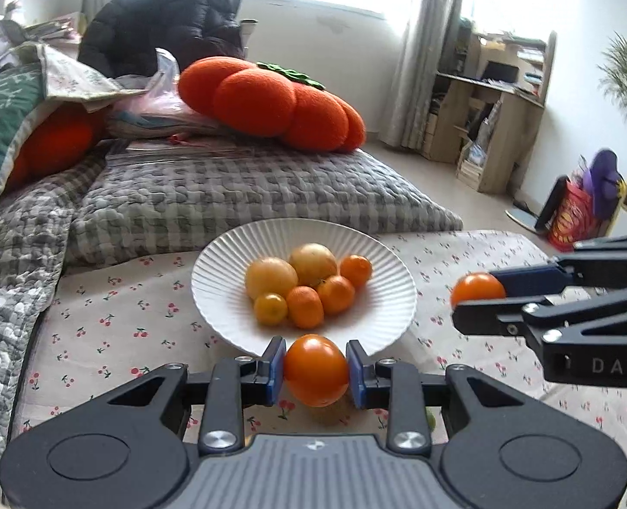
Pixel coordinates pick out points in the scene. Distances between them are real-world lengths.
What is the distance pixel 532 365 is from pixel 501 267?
20.3 centimetres

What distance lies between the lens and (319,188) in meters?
0.438

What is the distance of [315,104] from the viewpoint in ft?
1.559

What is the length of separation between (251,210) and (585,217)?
163.7 cm

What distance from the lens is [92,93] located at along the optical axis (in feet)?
1.317

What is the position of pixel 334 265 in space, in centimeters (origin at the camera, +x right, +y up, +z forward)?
(2.1, -1.1, 32.3)

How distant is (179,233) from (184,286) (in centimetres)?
7.7

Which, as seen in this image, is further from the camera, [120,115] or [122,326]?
[120,115]

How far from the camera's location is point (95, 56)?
0.715 m

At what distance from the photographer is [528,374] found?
27.5cm

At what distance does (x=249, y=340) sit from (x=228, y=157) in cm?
33.8

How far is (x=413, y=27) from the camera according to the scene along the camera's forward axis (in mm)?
1822

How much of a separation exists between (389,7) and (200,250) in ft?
8.291

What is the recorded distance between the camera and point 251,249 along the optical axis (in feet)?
1.144

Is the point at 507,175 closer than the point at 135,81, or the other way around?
the point at 135,81

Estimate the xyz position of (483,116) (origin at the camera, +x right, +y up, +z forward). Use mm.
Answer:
(1053, 877, 1685)

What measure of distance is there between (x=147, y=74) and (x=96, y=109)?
0.591 meters

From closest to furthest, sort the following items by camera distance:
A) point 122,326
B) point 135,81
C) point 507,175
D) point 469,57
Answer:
point 122,326 < point 135,81 < point 507,175 < point 469,57

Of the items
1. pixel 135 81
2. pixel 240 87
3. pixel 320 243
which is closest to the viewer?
pixel 320 243

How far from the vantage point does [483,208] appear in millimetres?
1636

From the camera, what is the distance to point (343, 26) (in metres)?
1.895

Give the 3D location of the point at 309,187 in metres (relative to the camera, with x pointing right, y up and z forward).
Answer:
(-0.006, 0.091, 0.433)
